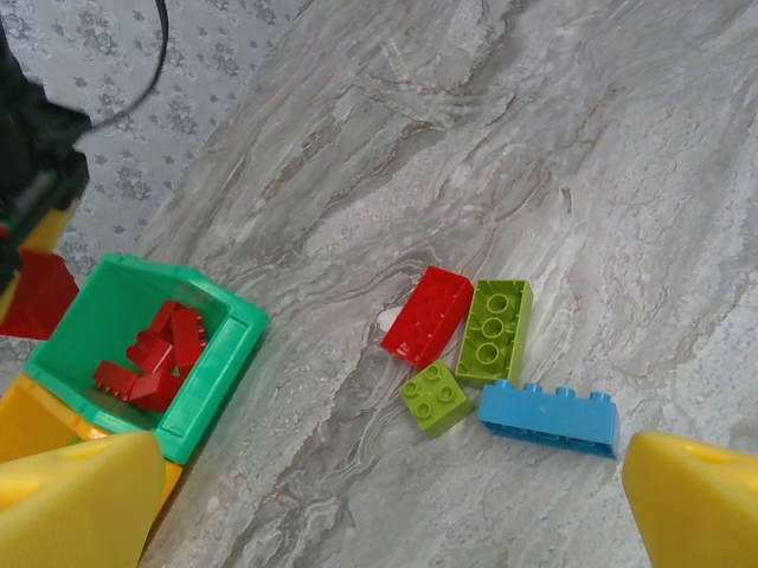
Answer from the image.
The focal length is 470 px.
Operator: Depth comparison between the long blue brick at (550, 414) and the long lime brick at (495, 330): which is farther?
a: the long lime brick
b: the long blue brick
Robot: a
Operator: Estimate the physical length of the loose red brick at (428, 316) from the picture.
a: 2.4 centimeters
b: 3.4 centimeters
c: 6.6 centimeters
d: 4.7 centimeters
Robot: c
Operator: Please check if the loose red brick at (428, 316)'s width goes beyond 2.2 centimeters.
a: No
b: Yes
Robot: b
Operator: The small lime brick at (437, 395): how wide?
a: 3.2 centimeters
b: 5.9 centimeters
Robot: a
